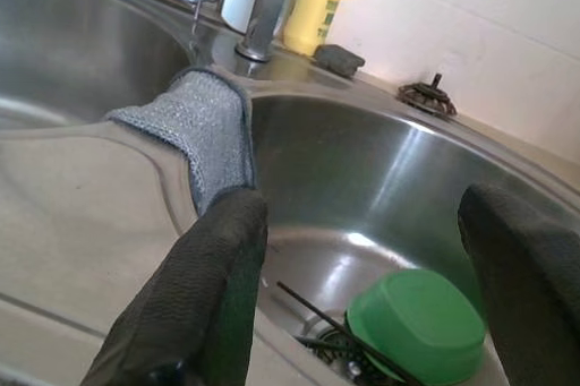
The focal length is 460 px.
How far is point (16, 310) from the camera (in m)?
0.138
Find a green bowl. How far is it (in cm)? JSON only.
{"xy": [414, 316], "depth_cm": 44.1}
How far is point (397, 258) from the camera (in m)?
0.554
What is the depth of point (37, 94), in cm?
52.1
